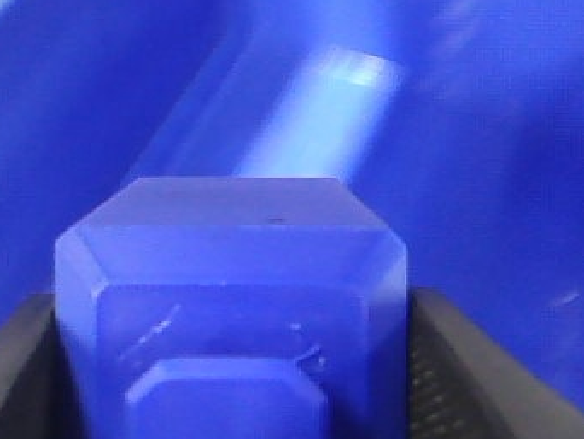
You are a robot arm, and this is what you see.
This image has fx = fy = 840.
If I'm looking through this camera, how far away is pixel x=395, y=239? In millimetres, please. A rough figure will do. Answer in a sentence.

The distance from the camera to pixel x=395, y=239 is 120mm.

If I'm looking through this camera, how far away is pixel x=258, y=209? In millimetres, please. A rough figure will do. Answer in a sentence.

The distance from the camera to pixel x=258, y=209 is 129mm.

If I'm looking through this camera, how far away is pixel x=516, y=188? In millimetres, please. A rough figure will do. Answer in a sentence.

The distance from the camera to pixel x=516, y=188 is 497mm.

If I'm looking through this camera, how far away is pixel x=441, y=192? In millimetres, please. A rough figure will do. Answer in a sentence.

The distance from the camera to pixel x=441, y=192 is 496mm.

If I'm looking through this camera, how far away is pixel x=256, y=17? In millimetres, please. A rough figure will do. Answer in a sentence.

The distance from the camera to pixel x=256, y=17 is 554mm.

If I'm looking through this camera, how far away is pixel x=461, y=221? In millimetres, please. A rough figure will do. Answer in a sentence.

The distance from the camera to pixel x=461, y=221 is 485mm.

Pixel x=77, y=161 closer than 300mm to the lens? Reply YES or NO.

NO

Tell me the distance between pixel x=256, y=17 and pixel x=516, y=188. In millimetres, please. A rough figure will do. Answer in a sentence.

The straight-line distance between pixel x=256, y=17 and pixel x=516, y=188 is 198mm.

